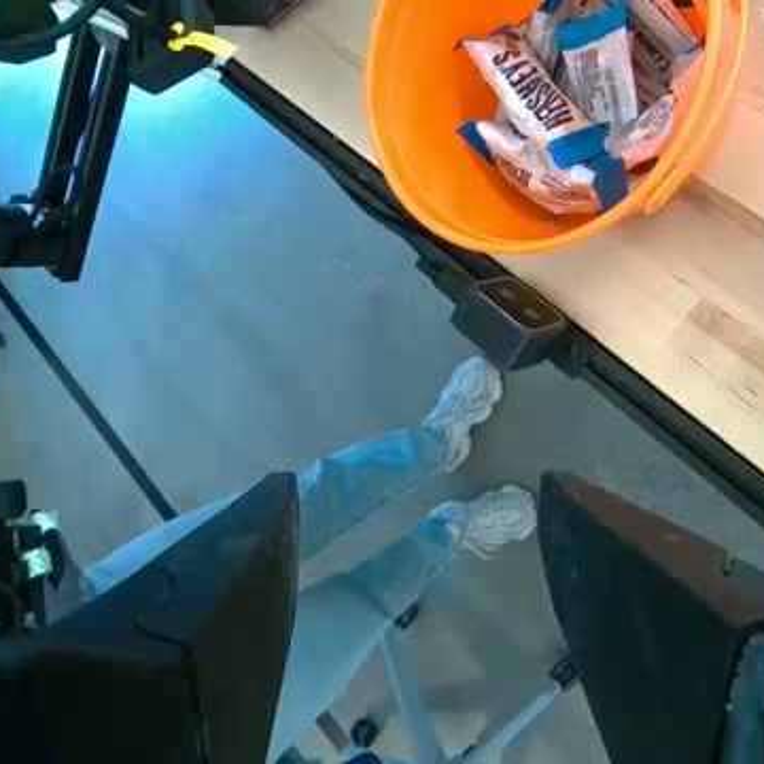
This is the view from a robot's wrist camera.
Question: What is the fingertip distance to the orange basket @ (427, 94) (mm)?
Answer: 272 mm.

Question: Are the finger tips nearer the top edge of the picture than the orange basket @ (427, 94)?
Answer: No.

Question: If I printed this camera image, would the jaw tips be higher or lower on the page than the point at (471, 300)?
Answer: Lower.

